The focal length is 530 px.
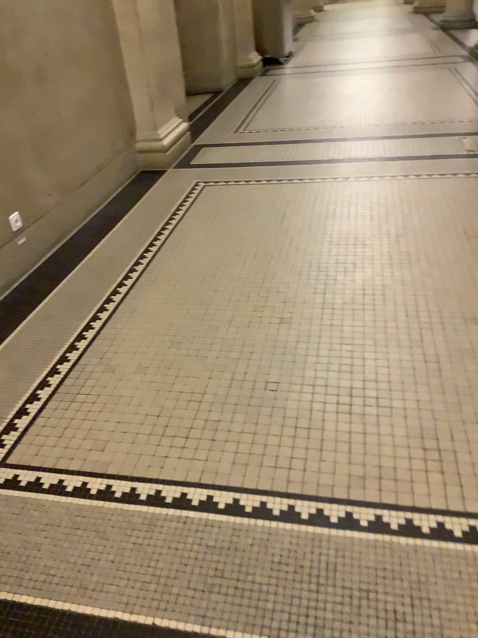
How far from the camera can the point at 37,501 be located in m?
1.61

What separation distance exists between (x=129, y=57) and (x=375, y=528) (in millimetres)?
3758

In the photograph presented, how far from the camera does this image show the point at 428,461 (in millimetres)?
1591

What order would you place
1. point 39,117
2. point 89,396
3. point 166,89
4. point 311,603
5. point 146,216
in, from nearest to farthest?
point 311,603 < point 89,396 < point 39,117 < point 146,216 < point 166,89

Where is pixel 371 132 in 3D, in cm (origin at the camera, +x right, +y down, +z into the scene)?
(120, -162, 474)

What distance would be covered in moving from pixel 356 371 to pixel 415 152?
2832 millimetres

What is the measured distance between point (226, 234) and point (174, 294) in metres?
0.72

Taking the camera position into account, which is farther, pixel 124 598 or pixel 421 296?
pixel 421 296

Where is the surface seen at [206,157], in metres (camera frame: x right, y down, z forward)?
(-0.27, -1.33, 4.53)

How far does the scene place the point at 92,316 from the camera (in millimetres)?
2488

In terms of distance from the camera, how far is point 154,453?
1.72 metres

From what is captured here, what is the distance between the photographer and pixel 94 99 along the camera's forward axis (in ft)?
11.6

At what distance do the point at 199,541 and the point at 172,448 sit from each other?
36 cm

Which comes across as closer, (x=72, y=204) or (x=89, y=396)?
(x=89, y=396)

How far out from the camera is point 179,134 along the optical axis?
4.86 m

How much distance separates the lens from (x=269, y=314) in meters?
2.37

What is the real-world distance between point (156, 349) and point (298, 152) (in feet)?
9.24

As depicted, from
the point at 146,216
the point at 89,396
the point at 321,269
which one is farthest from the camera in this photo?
the point at 146,216

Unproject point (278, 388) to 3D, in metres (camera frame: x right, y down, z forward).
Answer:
(0.15, 0.28, 1.94)

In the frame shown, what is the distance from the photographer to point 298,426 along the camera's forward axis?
1.77 m

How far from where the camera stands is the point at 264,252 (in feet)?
9.57

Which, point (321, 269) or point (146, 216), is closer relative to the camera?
point (321, 269)

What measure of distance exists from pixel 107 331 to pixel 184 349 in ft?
1.33
